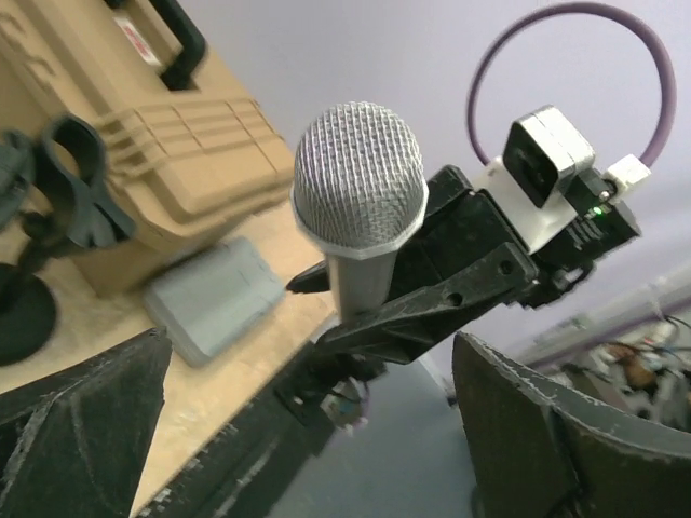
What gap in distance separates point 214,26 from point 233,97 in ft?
1.61

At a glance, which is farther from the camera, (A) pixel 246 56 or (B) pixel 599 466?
(A) pixel 246 56

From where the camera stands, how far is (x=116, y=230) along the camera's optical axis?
13.39 inches

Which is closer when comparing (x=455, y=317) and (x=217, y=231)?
(x=455, y=317)

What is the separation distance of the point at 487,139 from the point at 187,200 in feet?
1.83

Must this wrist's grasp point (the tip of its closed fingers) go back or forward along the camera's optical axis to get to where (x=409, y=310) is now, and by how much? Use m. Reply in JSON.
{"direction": "forward", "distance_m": 0.107}

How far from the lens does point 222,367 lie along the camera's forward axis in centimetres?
61.4

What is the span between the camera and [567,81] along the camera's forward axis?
72.4cm

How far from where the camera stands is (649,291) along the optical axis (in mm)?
765

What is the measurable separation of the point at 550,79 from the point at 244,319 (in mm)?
595

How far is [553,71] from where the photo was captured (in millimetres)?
726

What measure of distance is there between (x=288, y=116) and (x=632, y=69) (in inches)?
23.14

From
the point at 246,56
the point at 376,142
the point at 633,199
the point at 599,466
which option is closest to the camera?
the point at 599,466

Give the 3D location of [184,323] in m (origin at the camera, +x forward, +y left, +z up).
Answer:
(0.555, 0.195, -0.078)

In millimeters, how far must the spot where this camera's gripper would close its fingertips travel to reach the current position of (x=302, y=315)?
634

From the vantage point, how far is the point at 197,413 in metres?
0.55

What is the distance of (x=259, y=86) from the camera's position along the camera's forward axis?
93.2cm

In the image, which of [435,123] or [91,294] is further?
[435,123]

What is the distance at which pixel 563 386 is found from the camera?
0.10 m

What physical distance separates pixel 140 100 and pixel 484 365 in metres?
0.43

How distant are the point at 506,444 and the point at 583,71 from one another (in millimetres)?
766

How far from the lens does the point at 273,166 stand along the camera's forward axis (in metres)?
0.54

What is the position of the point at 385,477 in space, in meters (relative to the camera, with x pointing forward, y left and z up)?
(0.714, -0.062, -0.339)

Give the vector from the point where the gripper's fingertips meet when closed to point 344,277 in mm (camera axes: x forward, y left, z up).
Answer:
(67, -11, 17)

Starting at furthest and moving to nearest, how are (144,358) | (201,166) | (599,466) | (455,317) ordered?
1. (201,166)
2. (455,317)
3. (144,358)
4. (599,466)

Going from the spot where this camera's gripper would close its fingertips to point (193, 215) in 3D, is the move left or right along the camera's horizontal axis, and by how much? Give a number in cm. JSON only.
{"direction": "left", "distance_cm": 13.1}

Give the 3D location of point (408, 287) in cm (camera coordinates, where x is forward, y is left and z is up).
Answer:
(30.4, -4.1, -1.9)
